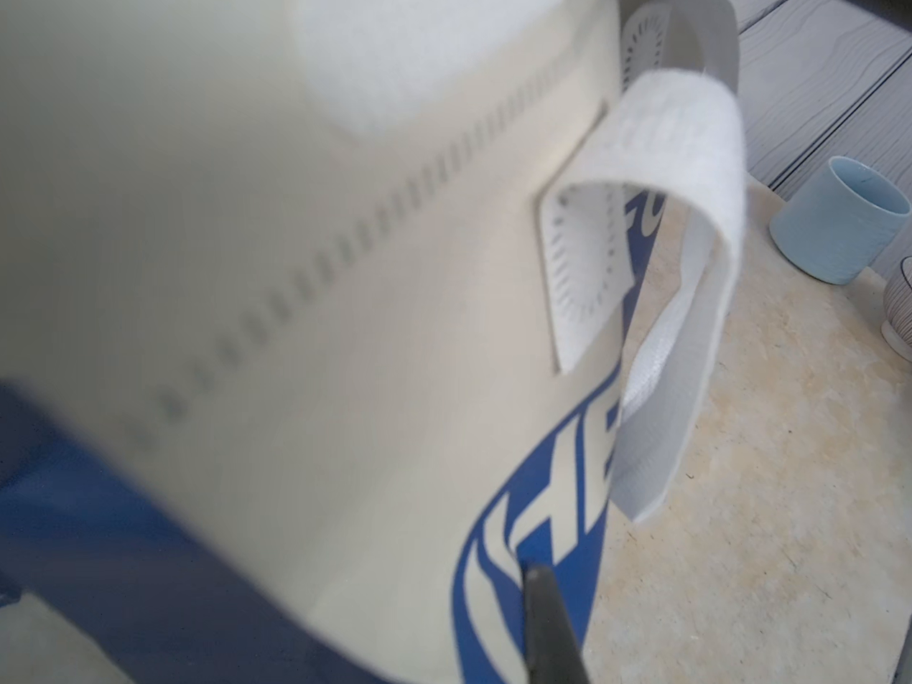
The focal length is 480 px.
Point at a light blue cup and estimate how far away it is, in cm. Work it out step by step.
Position in the image: (846, 212)
Edge pixels: (797, 267), (880, 175)
Size in pixels = √((880 - 797)² + (267 - 175)²) = 124 px
Real size ≈ 12.3 cm
Distance from the camera = focal length × real size / size in pixels = 480 × 12.3 / 124 = 47.6 cm
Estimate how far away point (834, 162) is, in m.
0.495
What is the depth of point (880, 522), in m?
0.331
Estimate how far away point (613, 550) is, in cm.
25.8
